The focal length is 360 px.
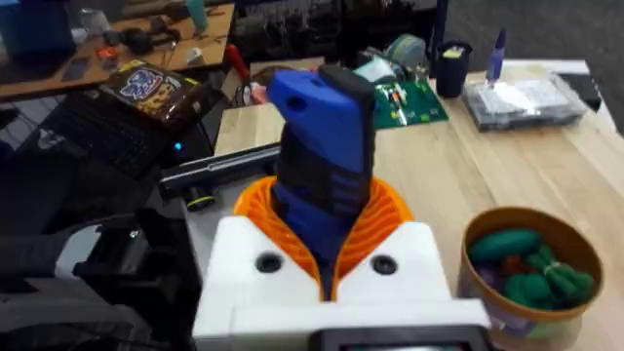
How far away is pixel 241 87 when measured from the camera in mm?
1101

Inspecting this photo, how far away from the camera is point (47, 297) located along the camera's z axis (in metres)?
0.38

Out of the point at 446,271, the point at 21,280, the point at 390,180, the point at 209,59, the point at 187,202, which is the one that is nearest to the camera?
the point at 187,202

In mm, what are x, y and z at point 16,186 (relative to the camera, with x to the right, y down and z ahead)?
(-1294, 70, 1536)

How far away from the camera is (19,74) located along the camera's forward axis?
1463mm

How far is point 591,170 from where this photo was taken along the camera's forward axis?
1.987 feet

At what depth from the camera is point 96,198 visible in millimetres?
1958

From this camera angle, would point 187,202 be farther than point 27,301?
No

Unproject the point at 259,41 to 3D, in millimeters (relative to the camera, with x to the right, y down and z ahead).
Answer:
(-444, -1019, 2812)

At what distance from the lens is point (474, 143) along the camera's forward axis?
68.6 cm

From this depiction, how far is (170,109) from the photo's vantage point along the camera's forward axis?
812 mm

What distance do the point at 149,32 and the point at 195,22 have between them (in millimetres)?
206

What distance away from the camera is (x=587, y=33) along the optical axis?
9.382 feet

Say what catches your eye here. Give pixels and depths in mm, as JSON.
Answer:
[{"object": "bucket", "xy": [530, 258], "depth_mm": 423}]

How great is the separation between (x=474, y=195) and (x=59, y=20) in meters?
1.82

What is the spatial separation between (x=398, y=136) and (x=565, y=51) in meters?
2.75

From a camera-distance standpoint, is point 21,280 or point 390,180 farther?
point 390,180

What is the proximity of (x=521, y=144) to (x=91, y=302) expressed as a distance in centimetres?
71.2
